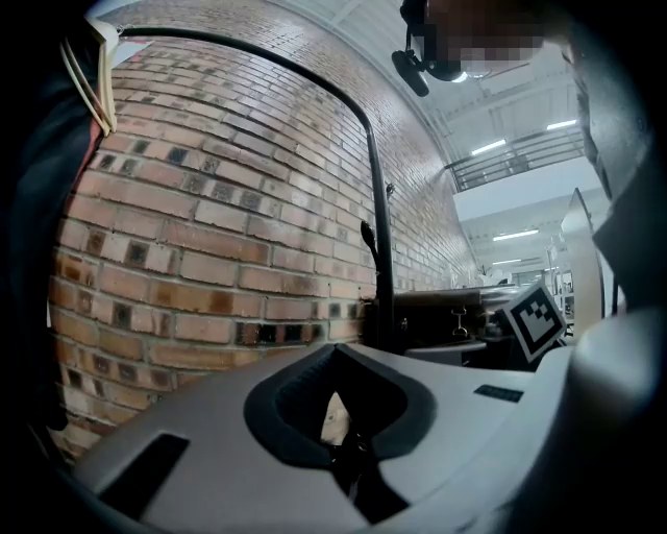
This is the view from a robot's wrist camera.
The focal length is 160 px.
how far away is the spot at pixel (331, 257) from the spot at pixel (311, 234)
(A) 9.4 centimetres (B) 4.5 centimetres (C) 19.7 centimetres (D) 41.0 centimetres
(A) 9.4 centimetres
Between the spot at pixel (225, 248) and the spot at pixel (388, 231), what's closest to the camera?
(A) the spot at pixel (388, 231) (B) the spot at pixel (225, 248)
(A) the spot at pixel (388, 231)
What distance separates the spot at pixel (331, 257) from the camera?
(A) 103.5 centimetres (B) 152.3 centimetres (C) 47.8 centimetres (D) 70.4 centimetres
(C) 47.8 centimetres
Work out how far the spot at pixel (311, 234) is from the camera's viewpoint.
(A) 74.9 centimetres (B) 44.3 centimetres (C) 26.1 centimetres
(B) 44.3 centimetres
Which one's further back, the spot at pixel (477, 208) or the spot at pixel (226, 146)?
(A) the spot at pixel (226, 146) (B) the spot at pixel (477, 208)
(B) the spot at pixel (477, 208)
What depth does the camera see the spot at pixel (203, 366) at?
(A) 78.2 centimetres (B) 23.4 centimetres (C) 35.0 centimetres (D) 52.3 centimetres
(B) 23.4 centimetres
What's the spatial distance between the spot at pixel (388, 231) and the spot at pixel (477, 208)?
(A) 1149.5 centimetres (B) 538.9 centimetres (C) 369.0 centimetres (D) 787.1 centimetres
(C) 369.0 centimetres
